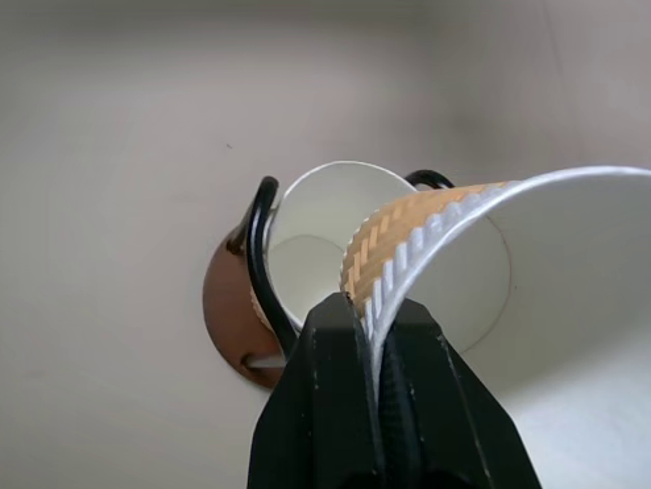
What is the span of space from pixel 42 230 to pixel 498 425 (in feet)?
0.886

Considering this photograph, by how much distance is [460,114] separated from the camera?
35.7 cm

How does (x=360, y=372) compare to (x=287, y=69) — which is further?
(x=287, y=69)

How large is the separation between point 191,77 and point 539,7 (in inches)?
10.39

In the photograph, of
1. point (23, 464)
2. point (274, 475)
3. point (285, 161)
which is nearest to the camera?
point (274, 475)

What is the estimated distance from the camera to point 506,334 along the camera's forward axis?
0.474 feet

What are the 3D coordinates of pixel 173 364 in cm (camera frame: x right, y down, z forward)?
(-8.2, 6.5, 27.8)

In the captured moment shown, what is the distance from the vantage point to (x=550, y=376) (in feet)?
0.422

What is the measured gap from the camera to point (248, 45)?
0.322 metres

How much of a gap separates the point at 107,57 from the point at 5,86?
5.7 centimetres

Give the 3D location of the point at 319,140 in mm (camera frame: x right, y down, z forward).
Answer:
(-4, -64, 324)

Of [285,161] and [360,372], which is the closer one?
[360,372]

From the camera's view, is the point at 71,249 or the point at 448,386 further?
the point at 71,249

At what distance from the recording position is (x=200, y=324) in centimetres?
28.6

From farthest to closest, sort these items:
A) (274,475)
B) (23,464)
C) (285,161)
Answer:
1. (285,161)
2. (23,464)
3. (274,475)

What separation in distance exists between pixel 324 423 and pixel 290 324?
12.2cm

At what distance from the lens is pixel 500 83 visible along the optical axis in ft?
1.217

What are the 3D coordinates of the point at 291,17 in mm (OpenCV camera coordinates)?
(-22, -145, 335)

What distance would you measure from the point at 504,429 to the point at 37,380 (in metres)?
0.261

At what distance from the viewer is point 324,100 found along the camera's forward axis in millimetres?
330

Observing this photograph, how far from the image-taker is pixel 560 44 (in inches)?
15.44

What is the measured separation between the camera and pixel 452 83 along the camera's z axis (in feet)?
1.180

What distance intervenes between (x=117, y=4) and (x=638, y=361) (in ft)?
1.035
